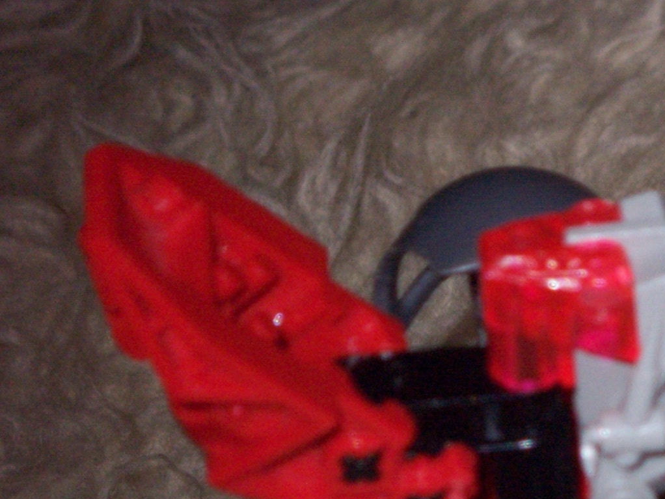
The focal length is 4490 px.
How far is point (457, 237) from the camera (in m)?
0.42
